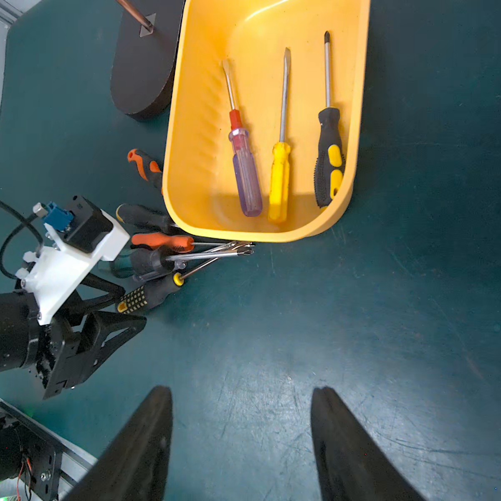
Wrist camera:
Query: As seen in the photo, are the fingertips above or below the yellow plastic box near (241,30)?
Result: below
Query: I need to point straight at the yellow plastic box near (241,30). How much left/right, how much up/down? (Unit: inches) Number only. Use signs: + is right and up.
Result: (+0.4, +5.8)
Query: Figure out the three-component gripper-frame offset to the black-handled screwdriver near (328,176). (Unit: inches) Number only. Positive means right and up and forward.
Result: (+3.1, +1.3, +6.5)
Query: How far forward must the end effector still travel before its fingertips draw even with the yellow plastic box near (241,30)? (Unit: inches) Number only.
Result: 12.1
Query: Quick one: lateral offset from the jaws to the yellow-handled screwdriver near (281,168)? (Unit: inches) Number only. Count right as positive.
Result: +1.8
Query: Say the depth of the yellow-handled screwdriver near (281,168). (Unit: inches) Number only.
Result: 10.0
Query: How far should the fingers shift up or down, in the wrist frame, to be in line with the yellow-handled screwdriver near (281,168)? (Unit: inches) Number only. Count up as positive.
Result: +1.3
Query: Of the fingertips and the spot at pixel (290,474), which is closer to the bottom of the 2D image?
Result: the spot at pixel (290,474)
